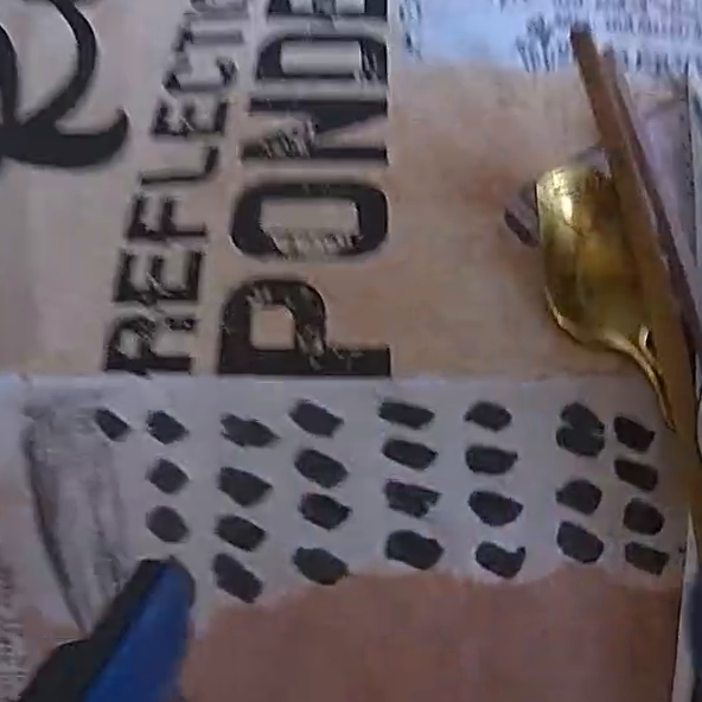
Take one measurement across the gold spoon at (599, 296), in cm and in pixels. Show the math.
True size ≈ 2.3 cm
Edges: (549, 309), (639, 287)
Apparent size = sqrt((639 - 549)^2 + (309 - 287)^2) = 93 px
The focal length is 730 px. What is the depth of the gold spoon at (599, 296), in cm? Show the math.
Depth = focal length * true size / apparent size = 730 * 2.3 / 93 = 18.1 cm
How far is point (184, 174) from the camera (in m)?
0.19
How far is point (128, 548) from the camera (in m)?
0.14
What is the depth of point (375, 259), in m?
0.18
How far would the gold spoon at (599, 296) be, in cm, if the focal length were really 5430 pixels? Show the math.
Depth = focal length * true size / apparent size = 5430 * 2.3 / 93 = 134.3 cm
